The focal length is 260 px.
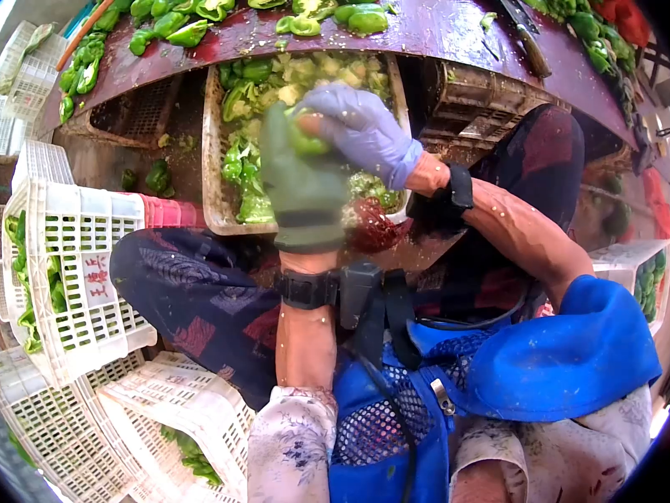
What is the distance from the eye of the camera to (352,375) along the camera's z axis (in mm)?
272

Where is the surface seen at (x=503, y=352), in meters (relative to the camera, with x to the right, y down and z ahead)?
(0.110, 0.067, 0.132)

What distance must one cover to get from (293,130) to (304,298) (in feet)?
0.50

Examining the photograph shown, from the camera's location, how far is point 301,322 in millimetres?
244

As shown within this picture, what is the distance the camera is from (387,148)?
0.21 meters

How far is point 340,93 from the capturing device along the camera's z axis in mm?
199

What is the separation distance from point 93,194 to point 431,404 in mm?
590

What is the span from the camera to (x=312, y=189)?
0.718 feet

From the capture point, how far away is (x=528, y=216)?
20.0cm

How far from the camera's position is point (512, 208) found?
207 millimetres

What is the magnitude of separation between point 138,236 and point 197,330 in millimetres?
145

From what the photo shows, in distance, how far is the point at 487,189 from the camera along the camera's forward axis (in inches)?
8.67

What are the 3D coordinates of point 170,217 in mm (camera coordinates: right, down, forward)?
(-400, -79, 533)

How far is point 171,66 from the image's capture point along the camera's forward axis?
0.32 meters

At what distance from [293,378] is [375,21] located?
0.48 m

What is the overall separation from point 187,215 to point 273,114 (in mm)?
535

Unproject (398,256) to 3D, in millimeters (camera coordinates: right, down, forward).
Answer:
(166, 13, 660)

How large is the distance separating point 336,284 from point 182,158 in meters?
0.77
